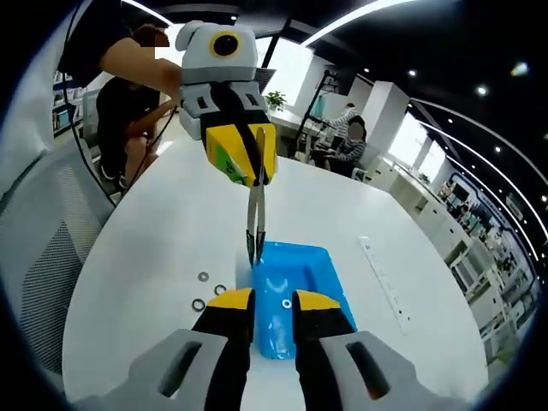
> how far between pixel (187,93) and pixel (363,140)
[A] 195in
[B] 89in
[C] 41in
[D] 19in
B
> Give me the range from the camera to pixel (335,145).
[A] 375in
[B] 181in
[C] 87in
C
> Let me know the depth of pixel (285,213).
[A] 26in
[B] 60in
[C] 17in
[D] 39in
C
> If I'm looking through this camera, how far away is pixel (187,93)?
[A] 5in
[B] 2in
A
